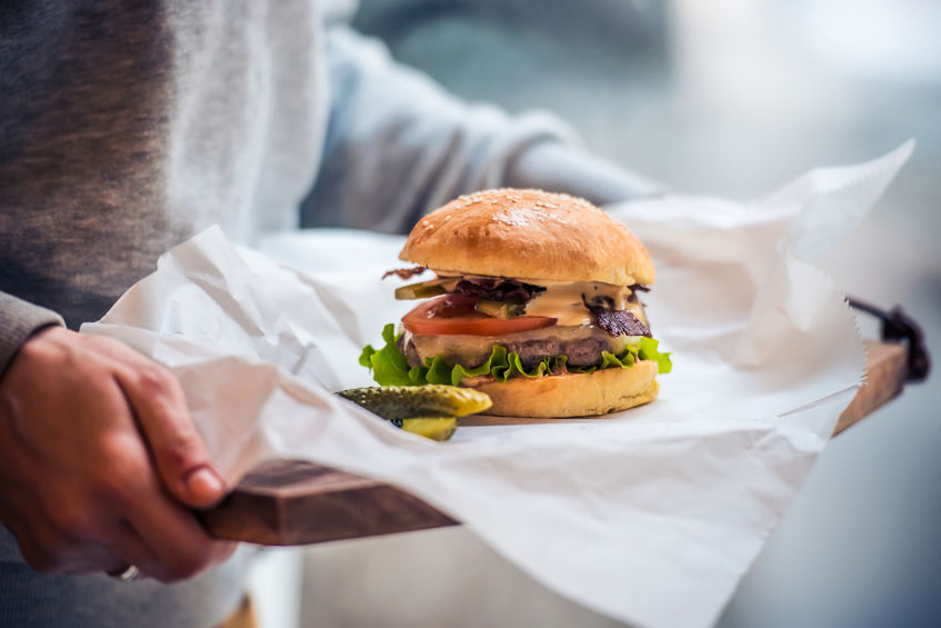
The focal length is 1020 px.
Tip to tip, the tomato slice located at (466, 319) measures about 6.7 centimeters.
Comparing the pickle spear located at (418, 400) with the burger, the nearer to the camera is the pickle spear.
The width of the burger is 11.9 centimeters.
